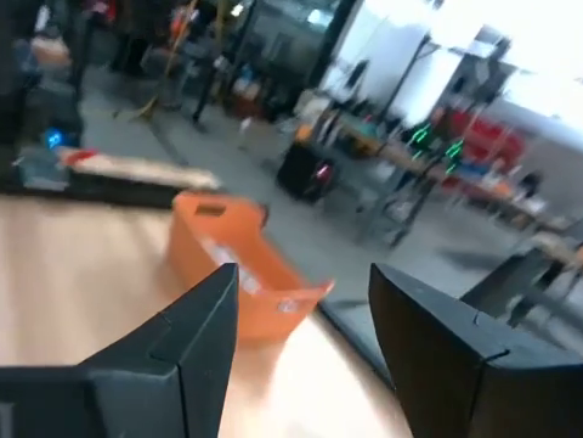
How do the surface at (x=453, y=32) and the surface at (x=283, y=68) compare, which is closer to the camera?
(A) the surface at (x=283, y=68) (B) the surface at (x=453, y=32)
(B)
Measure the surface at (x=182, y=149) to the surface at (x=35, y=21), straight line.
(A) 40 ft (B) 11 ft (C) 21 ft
(B)
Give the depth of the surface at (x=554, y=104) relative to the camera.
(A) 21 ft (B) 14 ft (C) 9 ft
(B)
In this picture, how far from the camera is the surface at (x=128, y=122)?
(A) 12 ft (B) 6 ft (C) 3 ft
(A)
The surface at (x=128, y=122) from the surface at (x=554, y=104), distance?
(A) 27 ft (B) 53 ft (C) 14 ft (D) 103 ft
(C)
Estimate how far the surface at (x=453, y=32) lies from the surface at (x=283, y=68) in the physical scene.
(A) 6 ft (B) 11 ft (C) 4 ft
(A)
